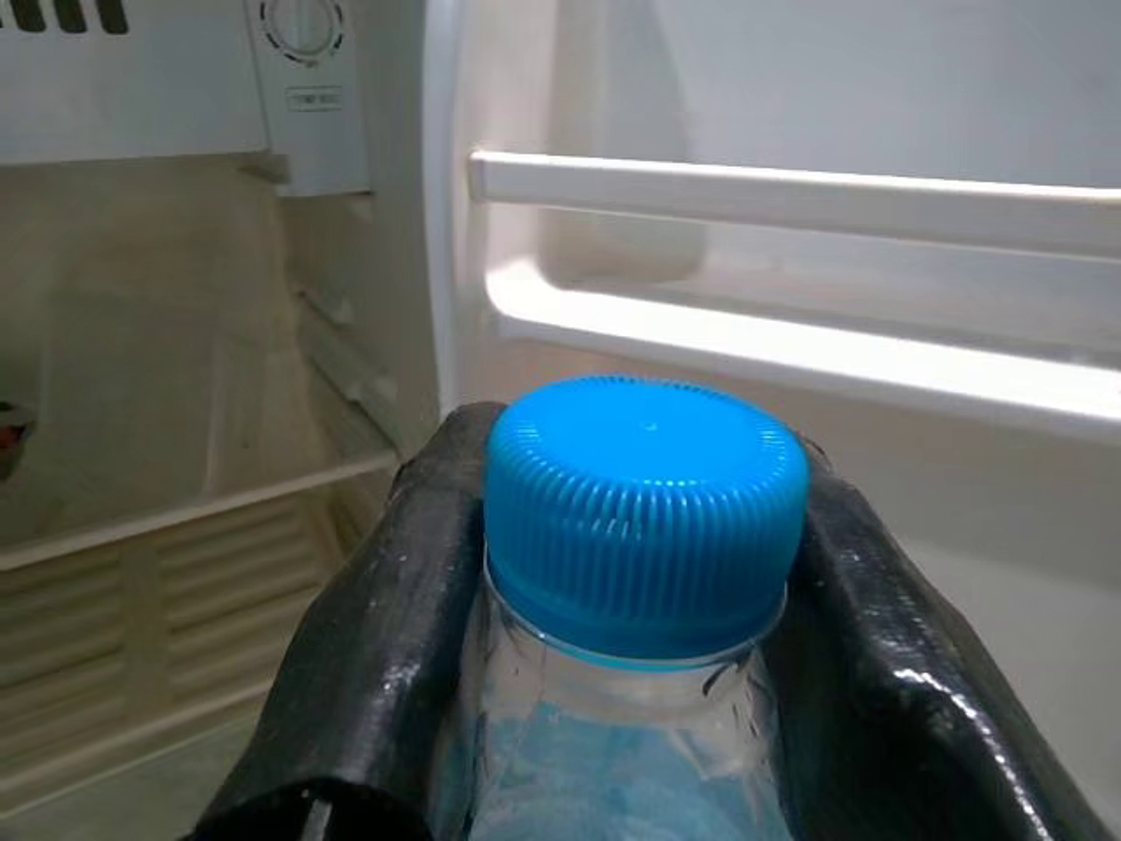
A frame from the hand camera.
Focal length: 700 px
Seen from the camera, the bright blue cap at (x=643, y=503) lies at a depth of 5.7 centimeters.
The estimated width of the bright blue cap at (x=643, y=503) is 2.9 centimeters.
